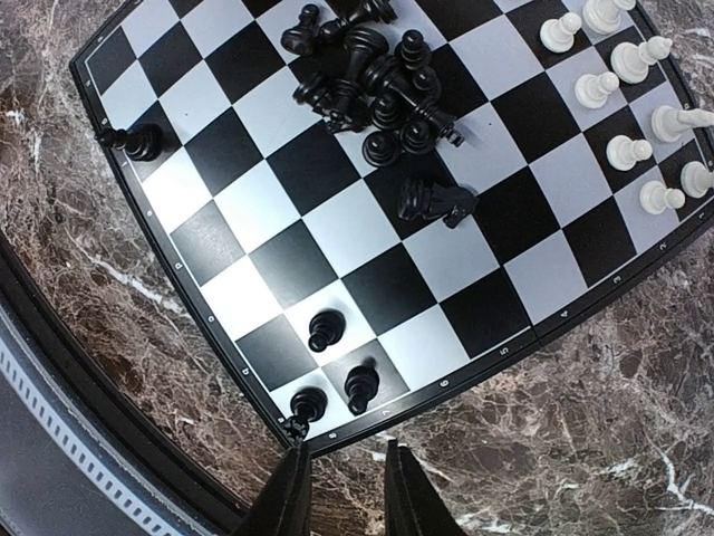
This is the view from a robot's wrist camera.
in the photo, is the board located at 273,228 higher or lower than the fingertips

Higher

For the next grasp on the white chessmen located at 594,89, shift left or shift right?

Right

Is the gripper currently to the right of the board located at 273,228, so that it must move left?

Yes

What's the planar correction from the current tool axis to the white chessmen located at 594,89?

Right 10.5 cm, up 10.1 cm

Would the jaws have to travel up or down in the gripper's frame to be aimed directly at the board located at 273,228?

Up

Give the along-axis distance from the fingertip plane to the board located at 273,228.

9.8 cm

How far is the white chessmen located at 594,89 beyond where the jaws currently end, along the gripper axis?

8.6 cm

